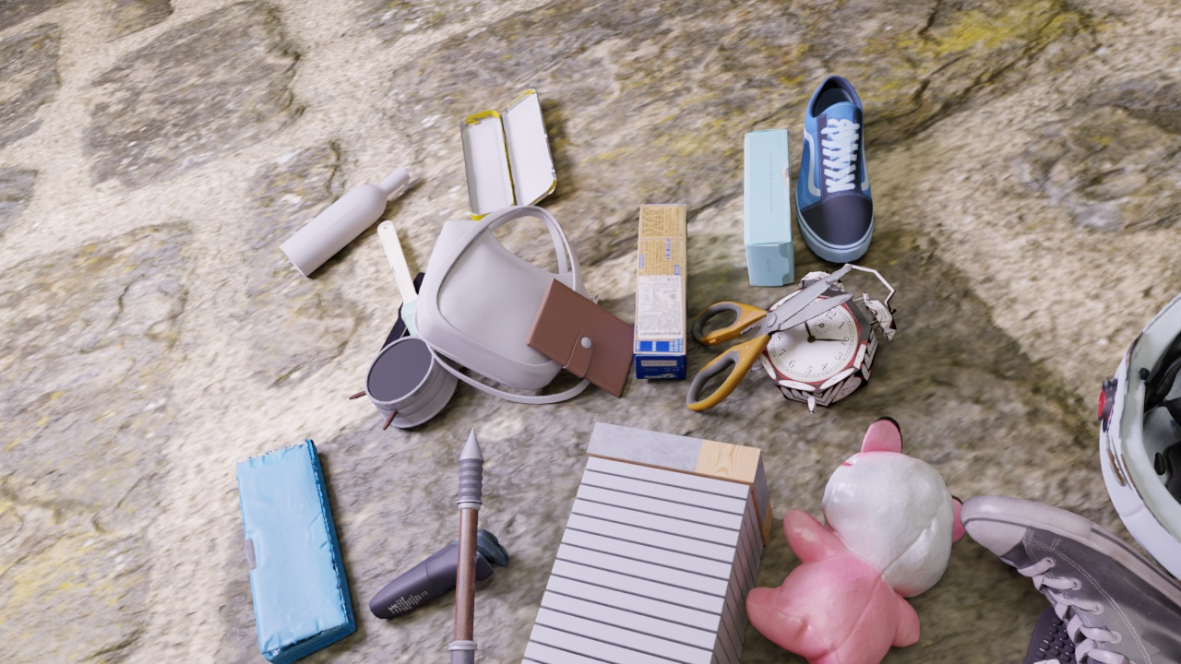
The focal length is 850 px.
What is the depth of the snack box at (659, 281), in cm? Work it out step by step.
Edge pixels: (660, 203), (659, 379)
True span across the line of sight: about 19.5 cm
Apparent span = sqrt((660 - 659)^2 + (379 - 203)^2) = 176 px
Depth = focal length * true span / apparent span = 850 * 19.5 / 176 = 94.2 cm
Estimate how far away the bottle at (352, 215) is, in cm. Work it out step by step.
Edge pixels: (290, 262), (406, 170)
True span across the line of sight: about 20.1 cm
Apparent span = sqrt((406 - 290)^2 + (262 - 170)^2) = 148 px
Depth = focal length * true span / apparent span = 850 * 20.1 / 148 = 115.4 cm
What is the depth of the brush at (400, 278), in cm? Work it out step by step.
Edge pixels: (385, 220), (416, 334)
True span across the line of sight: about 14.8 cm
Apparent span = sqrt((416 - 385)^2 + (334 - 220)^2) = 118 px
Depth = focal length * true span / apparent span = 850 * 14.8 / 118 = 106.6 cm
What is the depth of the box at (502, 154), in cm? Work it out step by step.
Edge pixels: (513, 101), (537, 204)
True span across the line of sight: about 14.4 cm
Apparent span = sqrt((537 - 513)^2 + (204 - 101)^2) = 106 px
Depth = focal length * true span / apparent span = 850 * 14.4 / 106 = 115.5 cm
